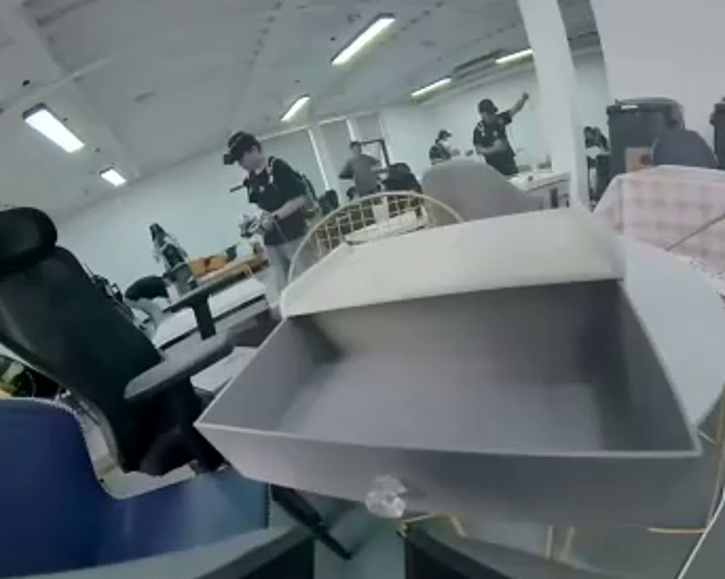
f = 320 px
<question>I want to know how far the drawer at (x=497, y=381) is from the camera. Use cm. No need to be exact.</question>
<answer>About 20 centimeters.</answer>
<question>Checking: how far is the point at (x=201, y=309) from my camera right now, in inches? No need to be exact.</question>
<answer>About 42 inches.</answer>
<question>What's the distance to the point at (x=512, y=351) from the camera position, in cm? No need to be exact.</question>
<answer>About 21 centimeters.</answer>
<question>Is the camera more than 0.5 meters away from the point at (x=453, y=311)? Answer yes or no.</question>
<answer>No.</answer>
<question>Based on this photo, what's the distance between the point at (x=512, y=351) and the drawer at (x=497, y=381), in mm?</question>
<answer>About 26 millimeters.</answer>
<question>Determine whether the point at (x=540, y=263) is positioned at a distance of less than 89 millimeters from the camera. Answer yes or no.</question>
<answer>No.</answer>
